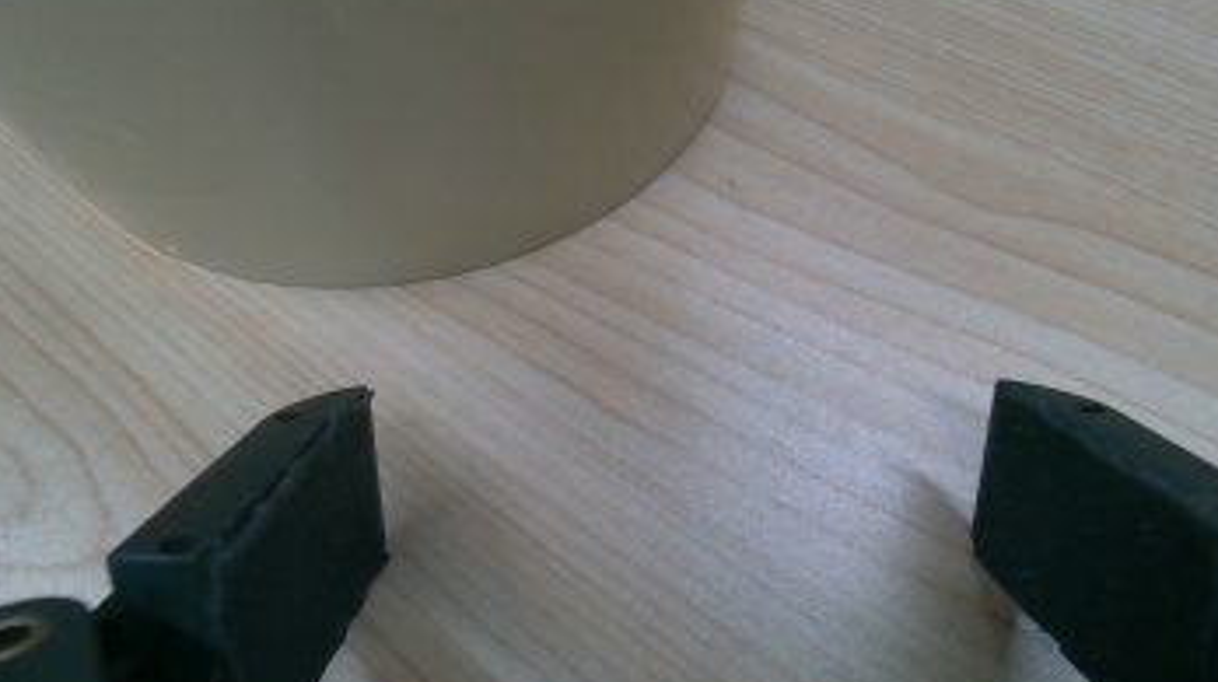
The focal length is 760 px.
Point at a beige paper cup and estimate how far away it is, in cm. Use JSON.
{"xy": [351, 117], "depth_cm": 9.0}
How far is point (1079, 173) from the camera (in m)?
0.133
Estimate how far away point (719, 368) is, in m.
0.114
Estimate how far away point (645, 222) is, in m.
0.127
